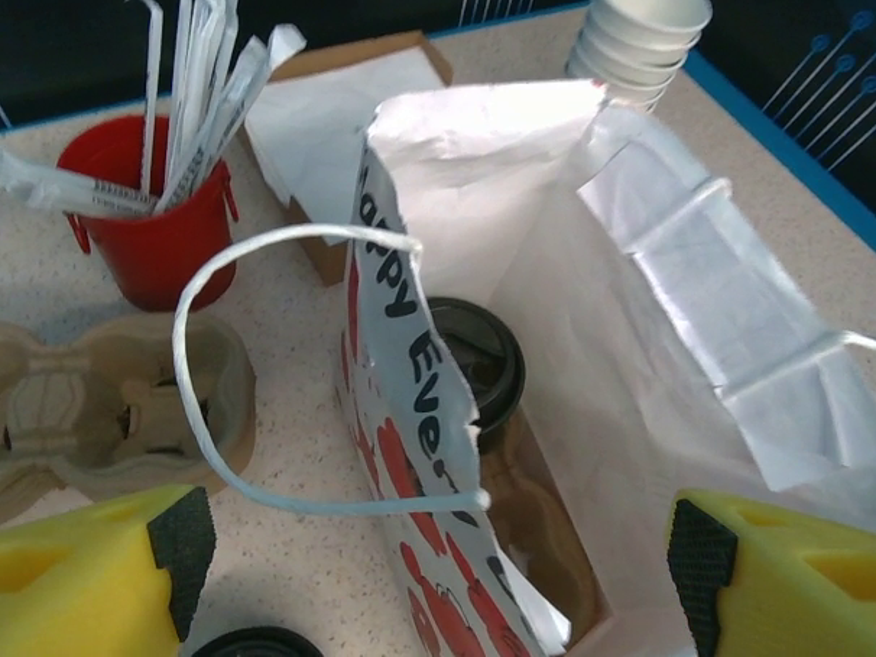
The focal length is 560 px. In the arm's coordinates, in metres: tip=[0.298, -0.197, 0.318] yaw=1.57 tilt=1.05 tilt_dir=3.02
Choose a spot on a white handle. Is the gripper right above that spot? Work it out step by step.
White handle: at (471, 498)
Spot straight below the gripper: (342, 623)
Offset right in the picture ≈ 0.017 m
Offset up in the picture ≈ 0.013 m
Picture right, in the arm's axes = (cos(yaw), sin(yaw)) = (cos(1.57), sin(1.57)) = (0.001, 1.000)
Picture up, in the arm's axes = (-sin(yaw), cos(yaw)) = (-1.000, 0.001)
Move = offset right × picture right + offset up × picture up = 0.017 × (0.001, 1.000) + 0.013 × (-1.000, 0.001) = (-0.013, 0.017) m
Target = tip + move = (0.298, -0.197) + (-0.013, 0.017) = (0.285, -0.180) m
Distance to move = √((-0.013)² + 0.017²) = 0.021 m
Lined up (within 0.02 m)? 0.021 ≥ 0.02, so no
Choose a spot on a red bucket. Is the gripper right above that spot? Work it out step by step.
Red bucket: at (156, 252)
Spot straight below the gripper: (342, 623)
Offset right in the picture ≈ -0.143 m
Offset up in the picture ≈ 0.205 m
Picture right, in the arm's axes = (cos(yaw), sin(yaw)) = (cos(1.57), sin(1.57)) = (0.001, 1.000)
Picture up, in the arm's axes = (-sin(yaw), cos(yaw)) = (-1.000, 0.001)
Move = offset right × picture right + offset up × picture up = -0.143 × (0.001, 1.000) + 0.205 × (-1.000, 0.001) = (-0.205, -0.143) m
Target = tip + move = (0.298, -0.197) + (-0.205, -0.143) = (0.093, -0.340) m
Distance to move = √((-0.205)² + (-0.143)²) = 0.250 m
Lined up (within 0.02 m)? 0.250 ≥ 0.02, so no
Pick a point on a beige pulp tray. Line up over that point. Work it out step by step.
Beige pulp tray: at (86, 417)
Spot straight below the gripper: (342, 623)
Offset right in the picture ≈ -0.155 m
Offset up in the picture ≈ 0.093 m
Picture right, in the arm's axes = (cos(yaw), sin(yaw)) = (cos(1.57), sin(1.57)) = (0.001, 1.000)
Picture up, in the arm's axes = (-sin(yaw), cos(yaw)) = (-1.000, 0.001)
Move = offset right × picture right + offset up × picture up = -0.155 × (0.001, 1.000) + 0.093 × (-1.000, 0.001) = (-0.093, -0.155) m
Target = tip + move = (0.298, -0.197) + (-0.093, -0.155) = (0.205, -0.352) m
Distance to move = √((-0.093)² + (-0.155)²) = 0.181 m
Lined up already (within 0.02 m)? 0.181 ≥ 0.02, so no
